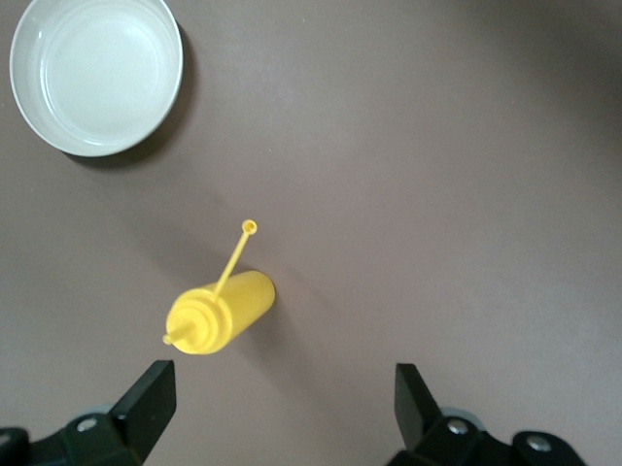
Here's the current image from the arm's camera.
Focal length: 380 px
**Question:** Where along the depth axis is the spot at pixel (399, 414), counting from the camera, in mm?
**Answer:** The camera is 140 millimeters from the spot at pixel (399, 414).

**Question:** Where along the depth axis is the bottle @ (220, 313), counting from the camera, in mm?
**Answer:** The camera is 266 millimeters from the bottle @ (220, 313).

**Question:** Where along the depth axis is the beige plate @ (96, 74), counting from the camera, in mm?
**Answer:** The camera is 417 millimeters from the beige plate @ (96, 74).

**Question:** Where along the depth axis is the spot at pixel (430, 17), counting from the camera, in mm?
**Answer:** The camera is 379 millimeters from the spot at pixel (430, 17).

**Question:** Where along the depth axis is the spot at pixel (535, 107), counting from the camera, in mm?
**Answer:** The camera is 367 millimeters from the spot at pixel (535, 107).

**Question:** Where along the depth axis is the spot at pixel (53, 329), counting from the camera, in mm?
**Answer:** The camera is 434 millimeters from the spot at pixel (53, 329).

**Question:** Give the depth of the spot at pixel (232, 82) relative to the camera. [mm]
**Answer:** 404 millimeters from the camera.

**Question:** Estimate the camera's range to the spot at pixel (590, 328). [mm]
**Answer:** About 361 millimeters from the camera.

